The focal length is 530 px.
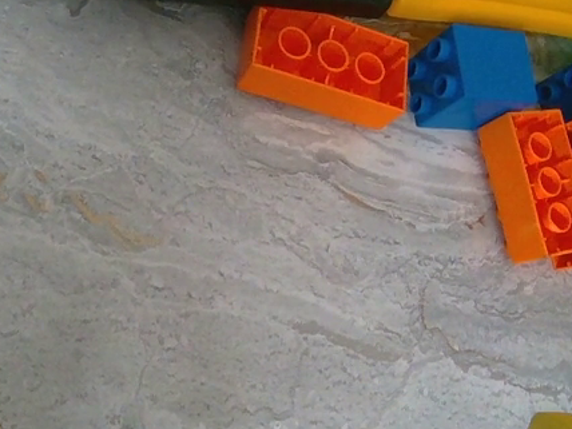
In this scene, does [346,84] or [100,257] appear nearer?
[100,257]

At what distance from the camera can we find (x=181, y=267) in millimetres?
182

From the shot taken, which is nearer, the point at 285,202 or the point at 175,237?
the point at 175,237

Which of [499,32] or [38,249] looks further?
[499,32]

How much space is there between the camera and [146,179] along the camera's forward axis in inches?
7.29

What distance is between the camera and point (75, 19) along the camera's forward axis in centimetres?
18.9

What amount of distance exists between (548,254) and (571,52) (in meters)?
0.129

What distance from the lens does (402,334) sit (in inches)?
8.31

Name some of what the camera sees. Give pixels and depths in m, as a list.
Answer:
- bricks (324, 55): 0.207 m
- desk (155, 300): 0.176 m

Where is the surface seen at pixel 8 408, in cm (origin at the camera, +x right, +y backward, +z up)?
(-8.5, -15.1, -5.9)

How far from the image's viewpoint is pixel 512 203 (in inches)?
9.23

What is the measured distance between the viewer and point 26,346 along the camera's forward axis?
15.7 cm

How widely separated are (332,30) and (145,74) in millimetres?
74

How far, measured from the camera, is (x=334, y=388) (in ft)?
0.637

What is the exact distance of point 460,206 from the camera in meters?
0.238

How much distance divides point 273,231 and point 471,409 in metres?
0.111

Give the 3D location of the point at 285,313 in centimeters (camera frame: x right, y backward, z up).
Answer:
(0.0, -19.4, -3.7)

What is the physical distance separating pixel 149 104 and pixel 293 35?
6.0 centimetres
